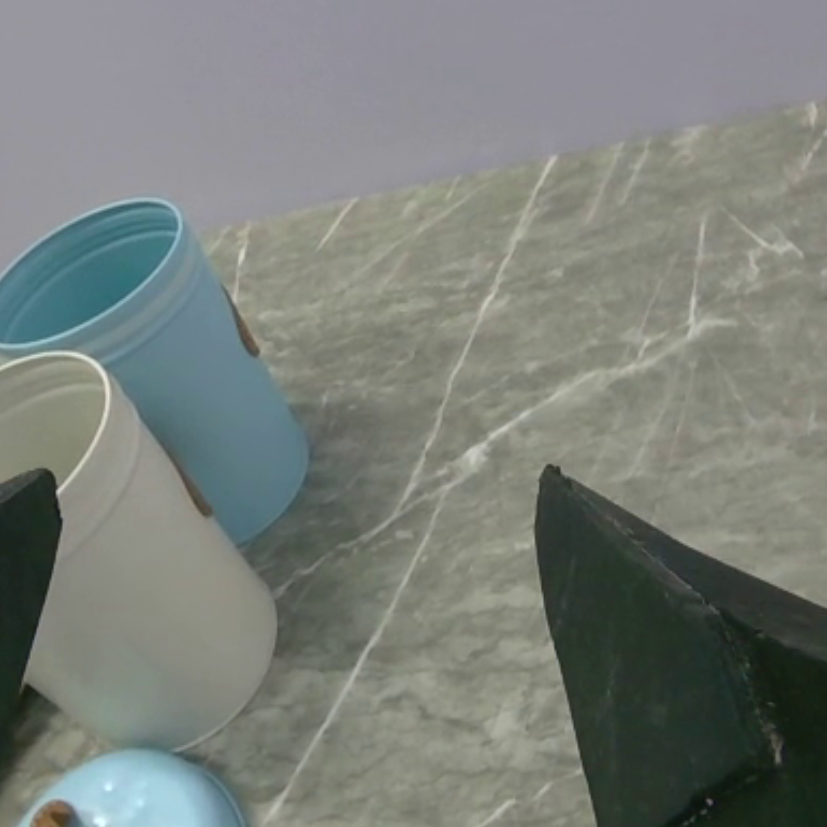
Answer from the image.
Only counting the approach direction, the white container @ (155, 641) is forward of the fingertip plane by 55 mm.
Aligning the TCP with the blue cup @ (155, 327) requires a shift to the left.
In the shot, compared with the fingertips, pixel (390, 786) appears lower.
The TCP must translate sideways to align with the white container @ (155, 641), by 60 mm to the left.
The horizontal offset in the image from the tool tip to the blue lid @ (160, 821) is 57 mm to the left.
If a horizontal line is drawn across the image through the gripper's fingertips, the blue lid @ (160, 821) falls below it.
